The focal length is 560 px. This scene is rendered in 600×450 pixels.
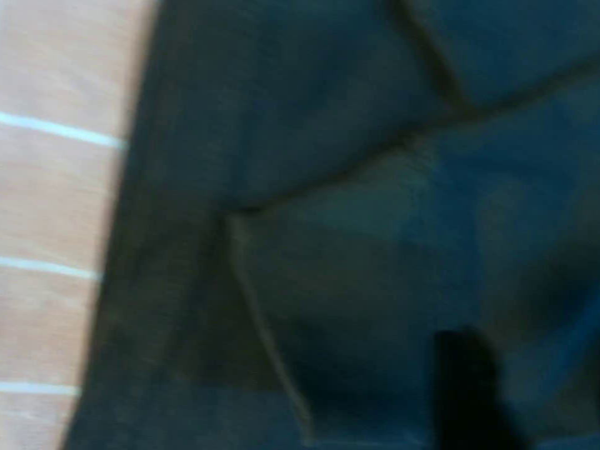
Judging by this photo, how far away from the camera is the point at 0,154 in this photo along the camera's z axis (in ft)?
0.48

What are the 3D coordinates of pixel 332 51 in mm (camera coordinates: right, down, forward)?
(8, -43, 142)

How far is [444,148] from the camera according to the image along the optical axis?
154 millimetres

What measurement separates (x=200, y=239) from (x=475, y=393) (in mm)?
88

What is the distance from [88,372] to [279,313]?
5.9 centimetres

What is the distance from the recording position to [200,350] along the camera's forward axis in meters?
0.17

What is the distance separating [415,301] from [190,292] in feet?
0.22

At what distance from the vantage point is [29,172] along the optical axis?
148 mm

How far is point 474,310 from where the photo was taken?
0.562 feet

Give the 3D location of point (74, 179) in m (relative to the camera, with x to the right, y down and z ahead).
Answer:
(-0.058, -0.012, 0.150)

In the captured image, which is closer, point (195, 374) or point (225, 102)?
point (225, 102)

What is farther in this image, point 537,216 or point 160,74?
point 537,216

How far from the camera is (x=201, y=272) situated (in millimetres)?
160

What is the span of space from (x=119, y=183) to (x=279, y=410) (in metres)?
0.09

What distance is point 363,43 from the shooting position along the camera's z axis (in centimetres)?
14.2

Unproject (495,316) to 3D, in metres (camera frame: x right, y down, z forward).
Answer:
(0.061, 0.028, 0.172)

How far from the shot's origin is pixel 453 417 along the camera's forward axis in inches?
4.37

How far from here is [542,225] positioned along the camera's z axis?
6.49 inches

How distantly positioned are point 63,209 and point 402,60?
3.80 inches

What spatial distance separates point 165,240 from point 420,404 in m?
0.10
